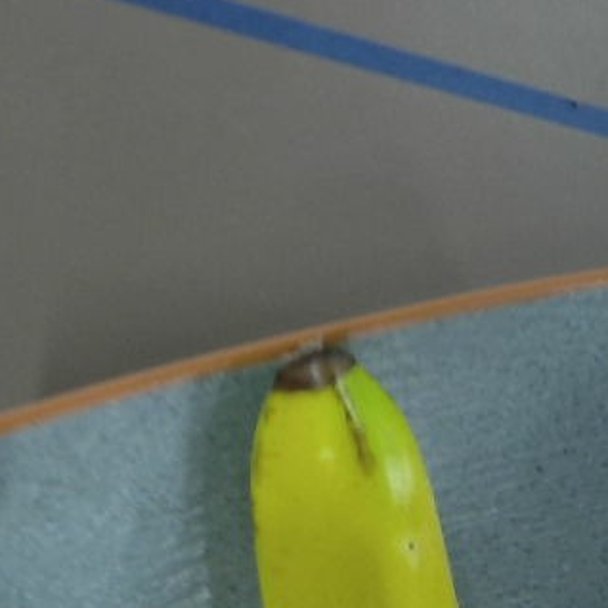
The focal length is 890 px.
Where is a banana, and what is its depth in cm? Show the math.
Pixel: (352, 555)
Endpoints: (256, 528), (433, 496)
Size in the image = sqrt((433 - 256)^2 + (528 - 496)^2) = 180 px
Real size: about 3.8 cm
Distance from the camera = focal length * real size / size in the image = 890 * 3.8 / 180 = 18.8 cm
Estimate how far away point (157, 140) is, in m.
0.257
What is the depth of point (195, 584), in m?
0.196
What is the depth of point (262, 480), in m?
0.185
